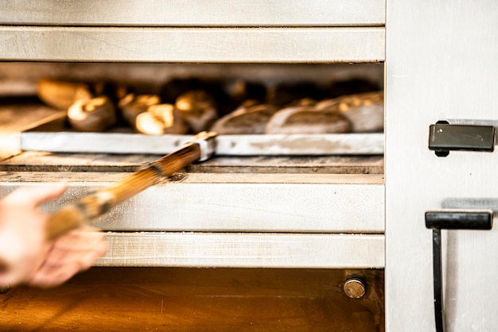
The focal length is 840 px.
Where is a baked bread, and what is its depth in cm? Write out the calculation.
Location: (307, 121)
Endpoints: (268, 121), (349, 121)
Apparent span = 349 - 268 = 81 px
Real span ≈ 18.1 cm
Distance = focal length * real span / apparent span = 840 * 18.1 / 81 = 187.7 cm
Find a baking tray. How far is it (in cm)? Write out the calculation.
Location: (166, 144)
Endpoints: (20, 137), (383, 147)
Apparent span = sqrt((383 - 20)^2 + (147 - 137)^2) = 363 px
Real span ≈ 75.9 cm
Distance = focal length * real span / apparent span = 840 * 75.9 / 363 = 175.6 cm
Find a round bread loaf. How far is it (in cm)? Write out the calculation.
Location: (161, 121)
Endpoints: (136, 120), (188, 125)
Apparent span = sqrt((188 - 136)^2 + (125 - 120)^2) = 52 px
Real span ≈ 11.9 cm
Distance = focal length * real span / apparent span = 840 * 11.9 / 52 = 192.2 cm
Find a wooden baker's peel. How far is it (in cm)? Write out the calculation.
Location: (129, 186)
Endpoints: (46, 232), (215, 137)
Apparent span = sqrt((215 - 46)^2 + (232 - 137)^2) = 194 px
Real span ≈ 29.2 cm
Distance = focal length * real span / apparent span = 840 * 29.2 / 194 = 126.4 cm
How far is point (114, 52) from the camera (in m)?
1.526
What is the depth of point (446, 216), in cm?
146.1
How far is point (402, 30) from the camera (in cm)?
147.7
